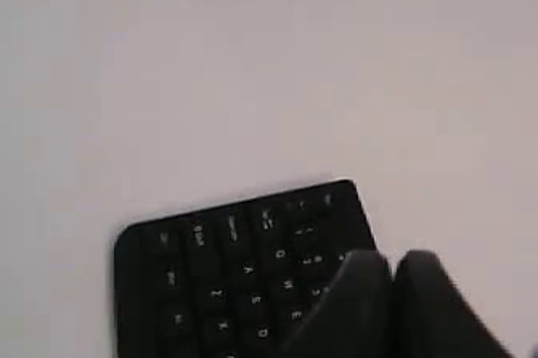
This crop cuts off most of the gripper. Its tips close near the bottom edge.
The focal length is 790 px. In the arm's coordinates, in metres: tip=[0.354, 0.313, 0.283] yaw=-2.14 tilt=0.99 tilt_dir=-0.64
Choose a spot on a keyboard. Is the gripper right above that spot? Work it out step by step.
Keyboard: pixel (214, 284)
Spot straight below the gripper: below the picture
Offset right in the picture ≈ -0.055 m
Offset up in the picture ≈ 0.139 m
Picture right, in the arm's axes = (cos(yaw), sin(yaw)) = (cos(-2.14), sin(-2.14)) = (-0.539, -0.842)
Picture up, in the arm's axes = (-sin(yaw), cos(yaw)) = (0.842, -0.539)
Move = offset right · picture right + offset up · picture up = -0.055 · (-0.539, -0.842) + 0.139 · (0.842, -0.539) = (0.147, -0.029) m
Target = tip + move = (0.354, 0.313) + (0.147, -0.029) = (0.501, 0.284) m
Distance to move = √(0.147² + (-0.029)²) = 0.150 m
Lined up (within 0.02 m)? 0.150 ≥ 0.02, so no
